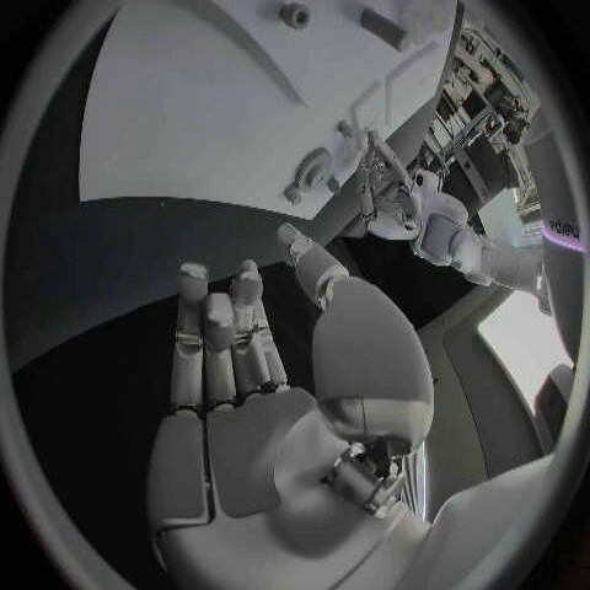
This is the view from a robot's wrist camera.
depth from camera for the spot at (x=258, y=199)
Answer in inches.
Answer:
Depth: 7.9 in.
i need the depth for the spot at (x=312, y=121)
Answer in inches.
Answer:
Somewhere near 5.4 in.
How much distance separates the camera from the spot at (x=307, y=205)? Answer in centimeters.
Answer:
Looks like 30.9 cm.
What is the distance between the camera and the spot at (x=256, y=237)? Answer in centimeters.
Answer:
Maybe 28.8 cm.
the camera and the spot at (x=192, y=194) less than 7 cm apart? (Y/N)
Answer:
N
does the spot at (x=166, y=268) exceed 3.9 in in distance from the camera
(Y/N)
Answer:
Y
